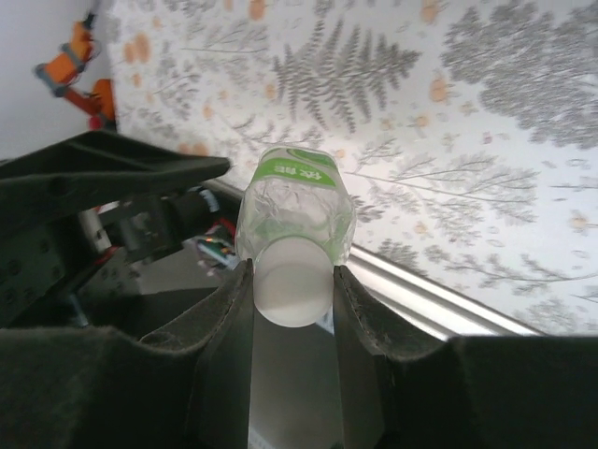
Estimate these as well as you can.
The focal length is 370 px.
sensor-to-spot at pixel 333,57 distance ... 13.4in
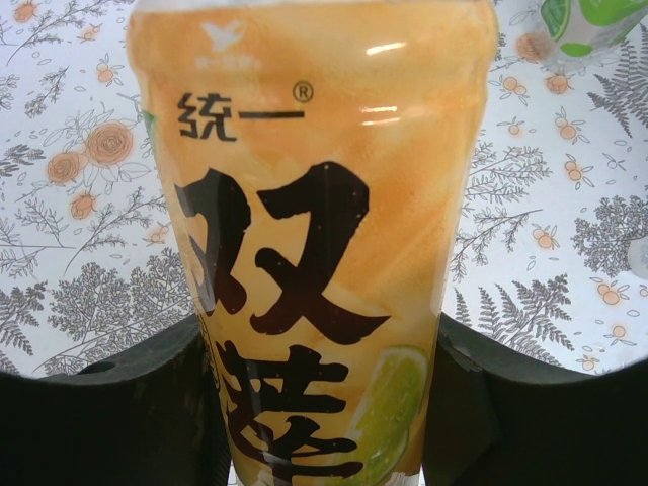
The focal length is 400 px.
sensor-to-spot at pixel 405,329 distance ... 3.1in
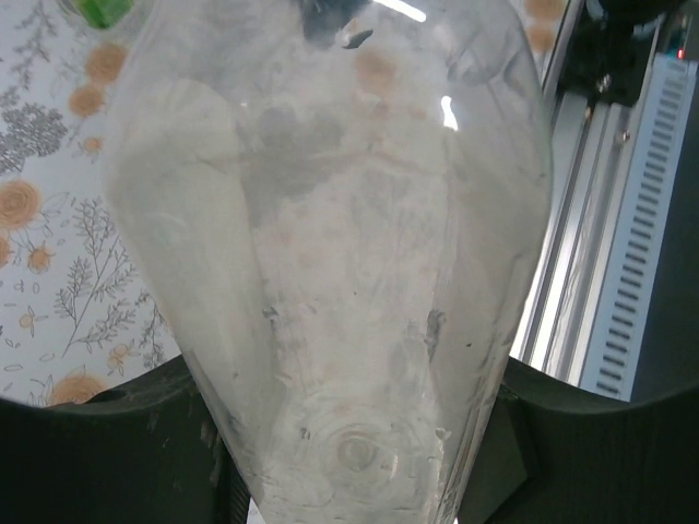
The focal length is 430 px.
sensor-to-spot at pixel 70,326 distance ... 12.8in
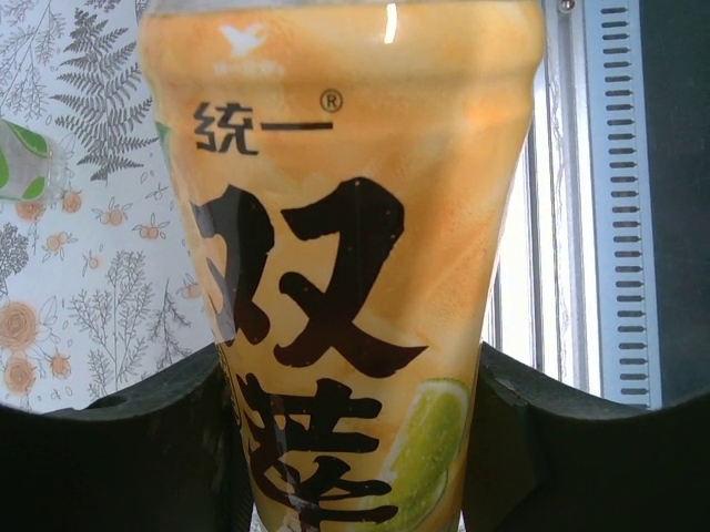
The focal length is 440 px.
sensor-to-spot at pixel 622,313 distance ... 12.4in
